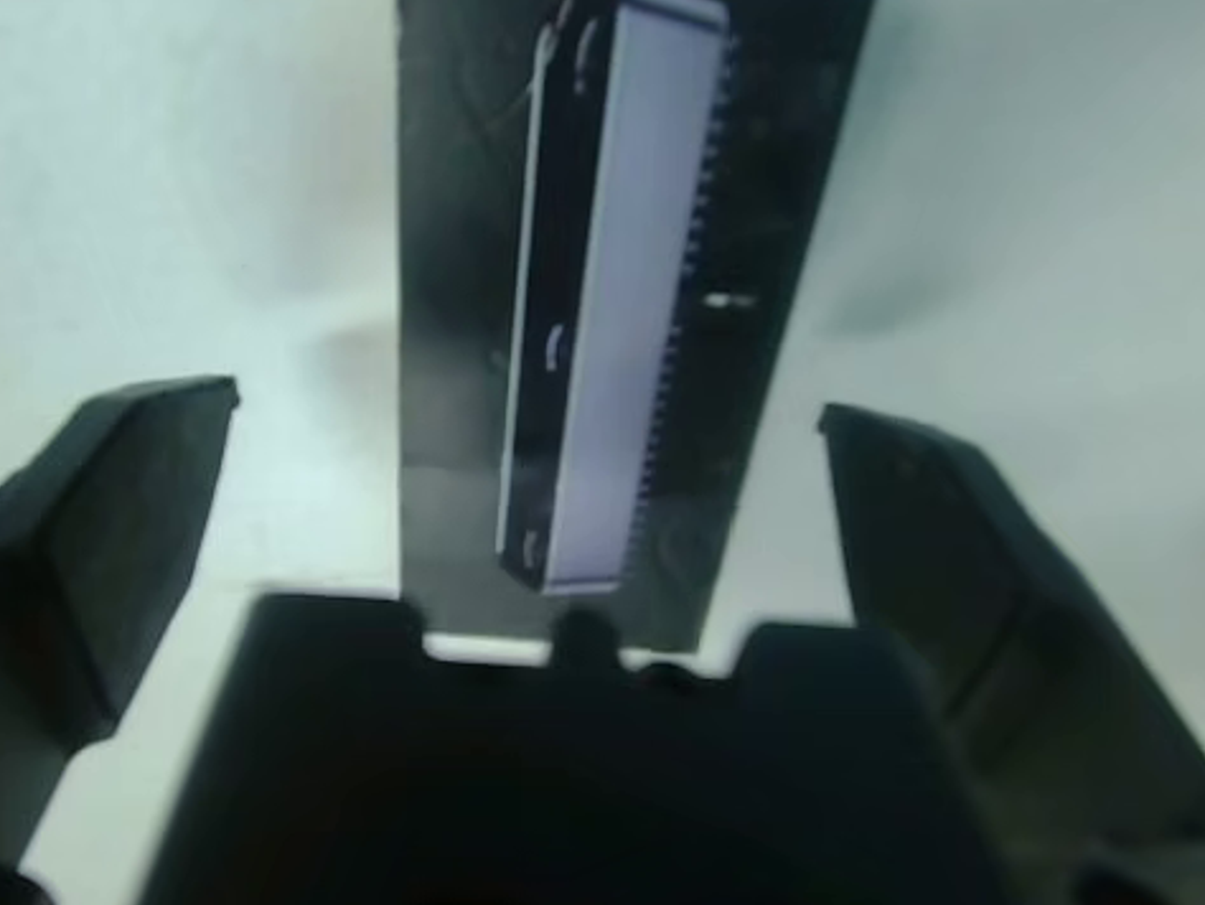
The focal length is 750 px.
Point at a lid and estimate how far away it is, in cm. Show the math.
Location: (634, 265)
Endpoints: (520, 274), (679, 296)
Apparent size = √((679 − 520)² + (296 − 274)²) = 161 px
Actual size ≈ 2.2 cm
Distance = focal length × actual size ÷ apparent size = 750 × 2.2 ÷ 161 = 10.2 cm
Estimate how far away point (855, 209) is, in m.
0.12
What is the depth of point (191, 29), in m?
0.10
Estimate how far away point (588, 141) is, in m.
0.09
